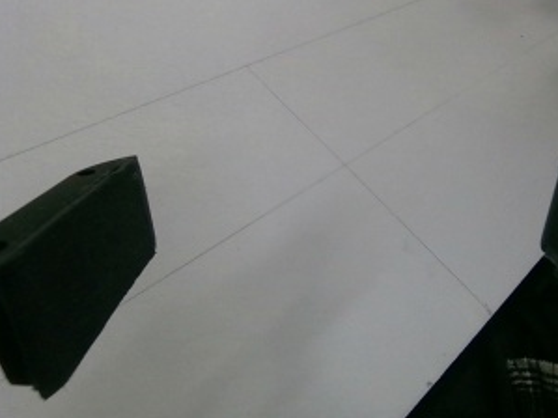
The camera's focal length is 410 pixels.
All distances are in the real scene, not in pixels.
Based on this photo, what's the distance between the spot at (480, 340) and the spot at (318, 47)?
~8.3 inches
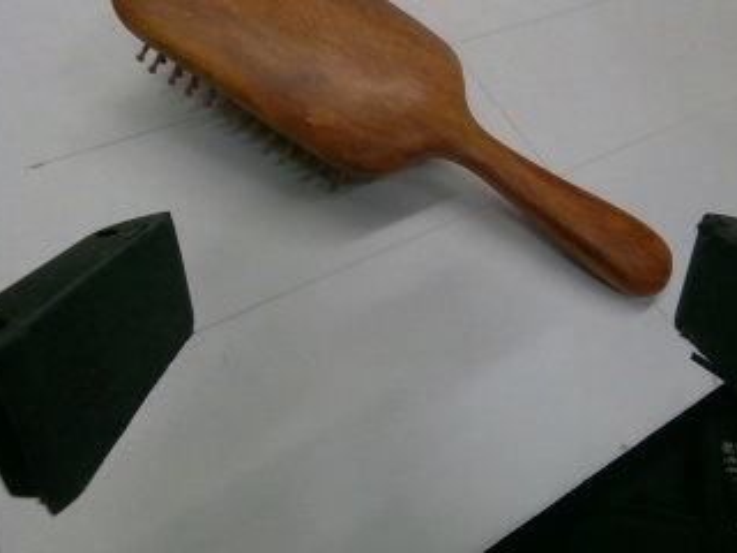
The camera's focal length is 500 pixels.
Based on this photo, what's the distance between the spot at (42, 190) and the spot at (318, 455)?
~5.8 inches
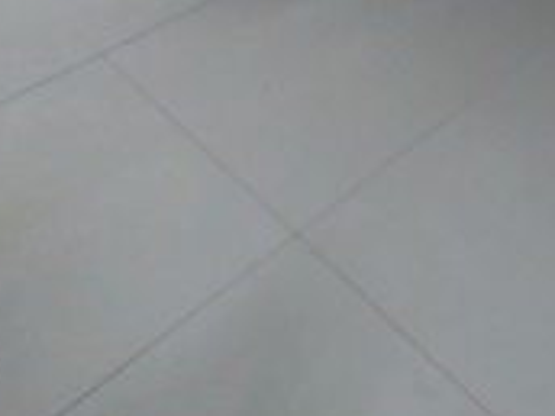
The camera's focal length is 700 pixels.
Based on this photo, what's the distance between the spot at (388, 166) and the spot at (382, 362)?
~2.8 inches
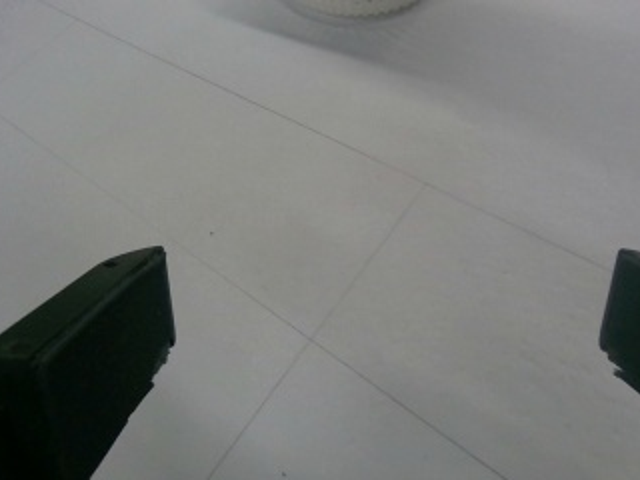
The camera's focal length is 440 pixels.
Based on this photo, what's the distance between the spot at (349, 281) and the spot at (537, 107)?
~5.3 inches
